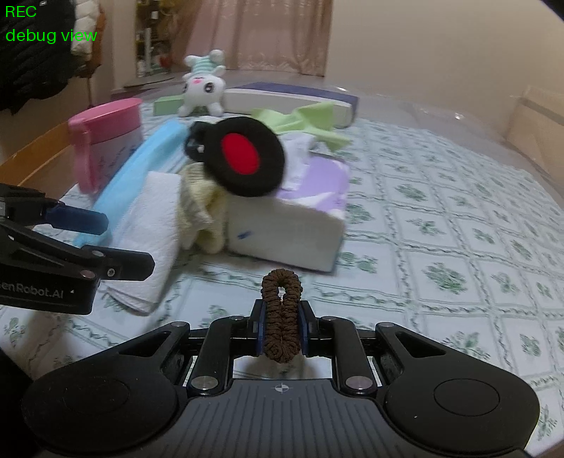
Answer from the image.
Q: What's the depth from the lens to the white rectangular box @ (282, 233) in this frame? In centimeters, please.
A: 21.2
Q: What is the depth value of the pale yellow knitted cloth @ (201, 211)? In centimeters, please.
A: 17.9
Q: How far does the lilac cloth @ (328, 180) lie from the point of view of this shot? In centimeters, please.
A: 22.5
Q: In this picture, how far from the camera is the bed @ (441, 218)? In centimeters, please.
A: 31.9
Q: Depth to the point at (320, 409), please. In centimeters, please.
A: 5.2
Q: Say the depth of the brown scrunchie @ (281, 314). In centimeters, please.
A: 13.5
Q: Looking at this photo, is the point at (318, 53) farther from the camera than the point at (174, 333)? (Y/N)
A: Y
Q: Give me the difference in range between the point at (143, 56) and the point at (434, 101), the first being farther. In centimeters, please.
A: 31.3
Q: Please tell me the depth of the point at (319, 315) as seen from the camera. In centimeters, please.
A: 19.7
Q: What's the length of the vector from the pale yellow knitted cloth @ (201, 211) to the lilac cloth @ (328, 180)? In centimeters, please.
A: 11.3
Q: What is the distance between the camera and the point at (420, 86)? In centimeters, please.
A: 113.7
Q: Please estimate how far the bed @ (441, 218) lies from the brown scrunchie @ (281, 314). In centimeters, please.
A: 29.8
